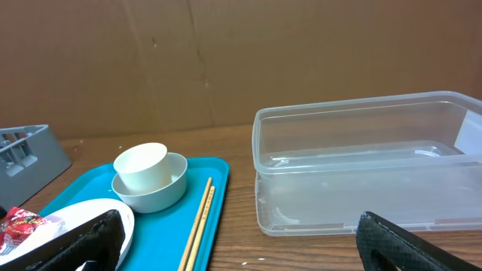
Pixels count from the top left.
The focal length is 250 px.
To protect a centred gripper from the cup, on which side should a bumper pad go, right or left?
left
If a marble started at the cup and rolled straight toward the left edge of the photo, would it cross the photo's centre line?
no
